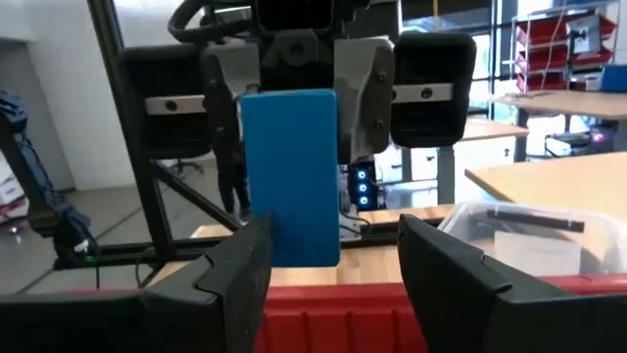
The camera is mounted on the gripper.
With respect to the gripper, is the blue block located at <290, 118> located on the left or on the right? left
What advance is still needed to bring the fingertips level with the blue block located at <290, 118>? ~0.5 cm
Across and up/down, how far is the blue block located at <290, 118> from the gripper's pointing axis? 1.7 cm to the left, 3.6 cm up
